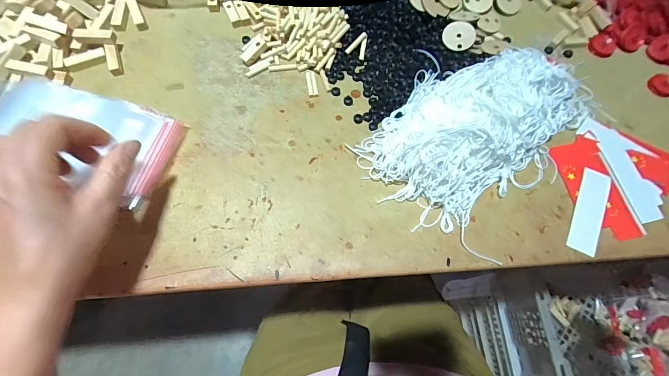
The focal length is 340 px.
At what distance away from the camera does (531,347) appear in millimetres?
606

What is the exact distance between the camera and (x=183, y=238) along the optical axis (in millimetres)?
306

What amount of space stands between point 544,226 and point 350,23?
28.7 centimetres

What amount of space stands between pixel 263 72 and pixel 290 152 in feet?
0.33

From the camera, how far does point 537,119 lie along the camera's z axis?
1.047 ft

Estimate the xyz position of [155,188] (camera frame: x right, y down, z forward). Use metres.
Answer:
(-0.168, 0.001, 0.322)

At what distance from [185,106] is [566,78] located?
0.39 m

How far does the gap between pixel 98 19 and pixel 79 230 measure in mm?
279

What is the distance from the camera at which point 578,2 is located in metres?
0.41

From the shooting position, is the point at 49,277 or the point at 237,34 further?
the point at 237,34

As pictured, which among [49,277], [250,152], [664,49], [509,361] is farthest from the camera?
[509,361]

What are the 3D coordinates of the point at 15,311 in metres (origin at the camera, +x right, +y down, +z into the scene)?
(-0.190, 0.074, 0.205)

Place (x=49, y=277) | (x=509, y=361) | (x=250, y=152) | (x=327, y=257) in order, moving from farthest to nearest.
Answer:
(x=509, y=361) → (x=250, y=152) → (x=327, y=257) → (x=49, y=277)

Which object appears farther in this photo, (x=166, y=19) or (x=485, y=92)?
(x=166, y=19)

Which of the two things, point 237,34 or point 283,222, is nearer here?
point 283,222

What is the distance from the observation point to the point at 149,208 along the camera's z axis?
318 millimetres

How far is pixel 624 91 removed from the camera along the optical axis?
0.38 meters

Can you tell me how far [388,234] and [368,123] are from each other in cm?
11.9

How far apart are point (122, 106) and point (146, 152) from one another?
6.3cm

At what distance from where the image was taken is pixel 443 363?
453mm

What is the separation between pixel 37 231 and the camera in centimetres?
21.1

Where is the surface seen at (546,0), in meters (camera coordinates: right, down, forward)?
(0.260, -0.230, 0.419)

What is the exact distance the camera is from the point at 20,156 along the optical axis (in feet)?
0.70
